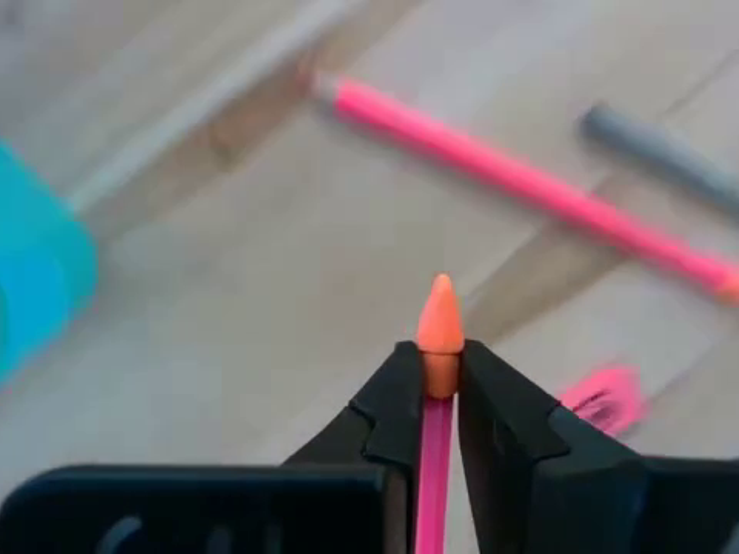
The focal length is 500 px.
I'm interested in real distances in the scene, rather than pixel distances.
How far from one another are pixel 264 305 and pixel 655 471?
0.134 m

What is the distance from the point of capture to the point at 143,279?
6.05 inches

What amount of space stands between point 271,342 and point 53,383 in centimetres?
6.5

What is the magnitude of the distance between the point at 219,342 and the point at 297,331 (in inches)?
0.97

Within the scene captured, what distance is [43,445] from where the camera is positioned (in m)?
0.156

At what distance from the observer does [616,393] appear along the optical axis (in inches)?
7.11

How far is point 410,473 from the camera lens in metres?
0.063

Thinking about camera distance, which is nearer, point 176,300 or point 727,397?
point 176,300

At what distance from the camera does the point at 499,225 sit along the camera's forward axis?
16.7 cm

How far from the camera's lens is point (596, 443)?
63 millimetres

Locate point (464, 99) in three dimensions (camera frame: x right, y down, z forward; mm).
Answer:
(31, -57, 160)

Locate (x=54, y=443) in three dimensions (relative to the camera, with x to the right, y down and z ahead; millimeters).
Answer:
(-96, 51, 157)

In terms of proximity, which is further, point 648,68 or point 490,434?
point 648,68

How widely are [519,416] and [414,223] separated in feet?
0.326

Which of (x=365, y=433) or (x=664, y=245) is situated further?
(x=664, y=245)

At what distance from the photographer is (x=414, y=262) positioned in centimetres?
16.5

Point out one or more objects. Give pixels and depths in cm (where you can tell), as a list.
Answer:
- grey stick (679, 159): 17.3 cm
- small pink eraser (602, 396): 18.0 cm
- pink pencil (431, 447)

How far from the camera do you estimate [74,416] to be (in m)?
0.157
